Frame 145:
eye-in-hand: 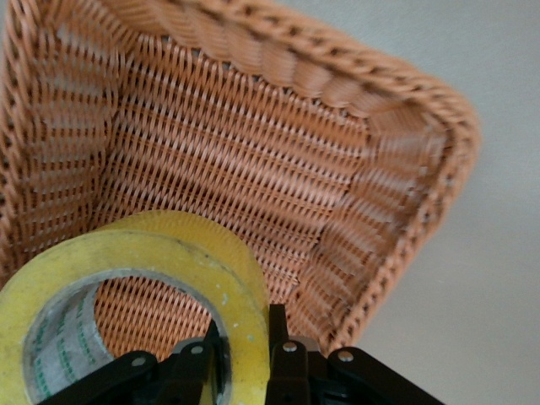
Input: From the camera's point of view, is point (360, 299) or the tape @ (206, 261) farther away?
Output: Farther: point (360, 299)
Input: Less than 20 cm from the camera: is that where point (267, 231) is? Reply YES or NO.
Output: NO.
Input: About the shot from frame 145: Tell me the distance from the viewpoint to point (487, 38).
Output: Point (487, 38) sits about 20.4 cm away.
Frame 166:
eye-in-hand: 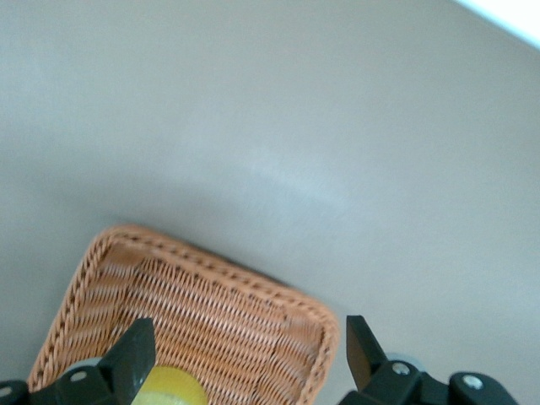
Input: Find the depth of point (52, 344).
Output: About 28.5 cm from the camera.
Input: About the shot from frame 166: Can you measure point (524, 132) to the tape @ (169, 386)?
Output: That's roughly 49.1 cm.
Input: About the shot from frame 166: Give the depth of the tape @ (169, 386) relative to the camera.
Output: It's 32.2 cm away.
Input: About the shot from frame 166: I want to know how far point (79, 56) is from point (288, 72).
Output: roughly 21.4 cm
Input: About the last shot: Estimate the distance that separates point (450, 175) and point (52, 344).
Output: Looks like 44.1 cm.
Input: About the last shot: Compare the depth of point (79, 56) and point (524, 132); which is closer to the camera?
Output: point (79, 56)
